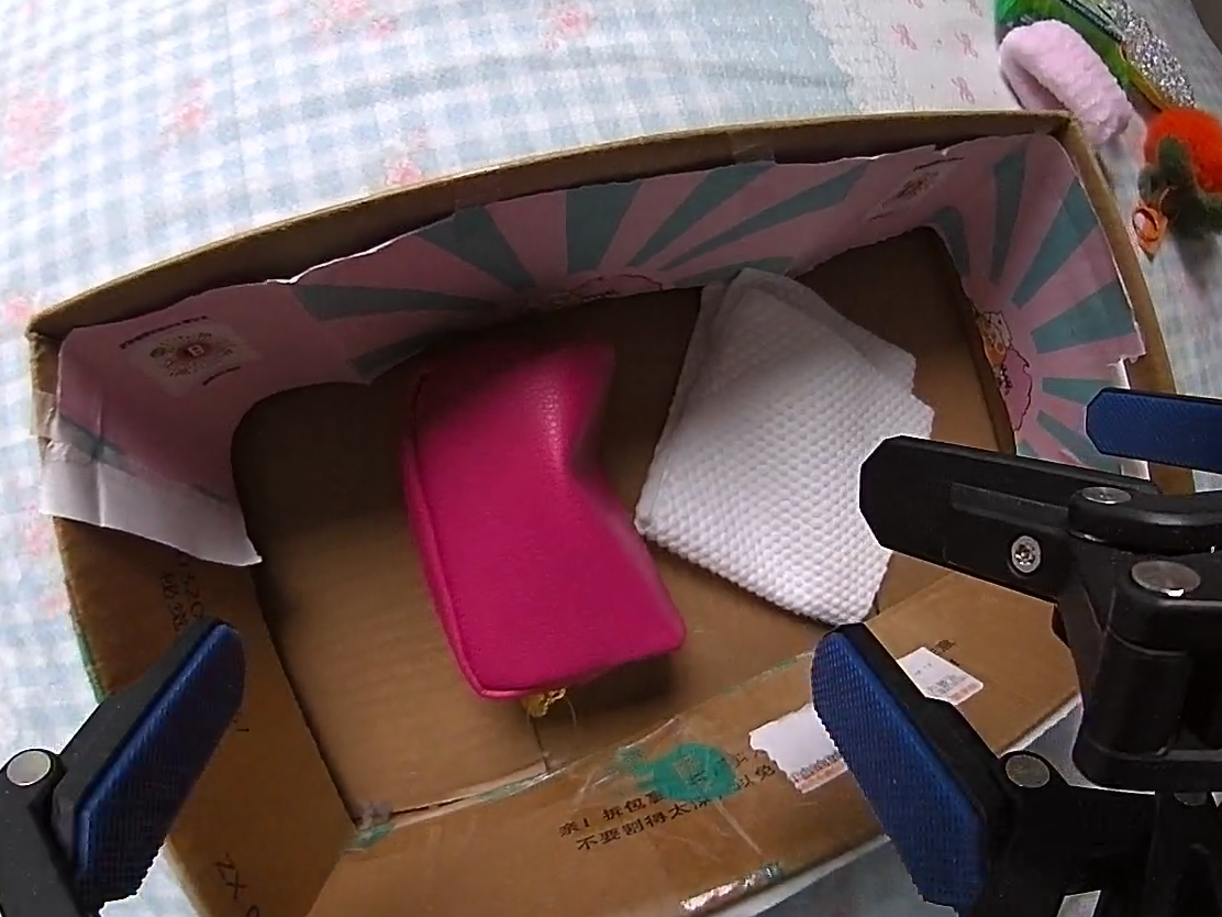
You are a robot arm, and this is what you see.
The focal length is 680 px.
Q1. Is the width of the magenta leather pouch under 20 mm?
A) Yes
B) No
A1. B

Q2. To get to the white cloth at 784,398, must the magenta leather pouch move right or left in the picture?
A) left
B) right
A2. B

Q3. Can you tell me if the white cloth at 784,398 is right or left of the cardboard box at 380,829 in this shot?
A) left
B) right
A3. B

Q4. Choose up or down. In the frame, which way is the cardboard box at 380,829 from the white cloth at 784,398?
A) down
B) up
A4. A

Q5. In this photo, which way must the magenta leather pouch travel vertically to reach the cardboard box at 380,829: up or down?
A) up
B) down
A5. B

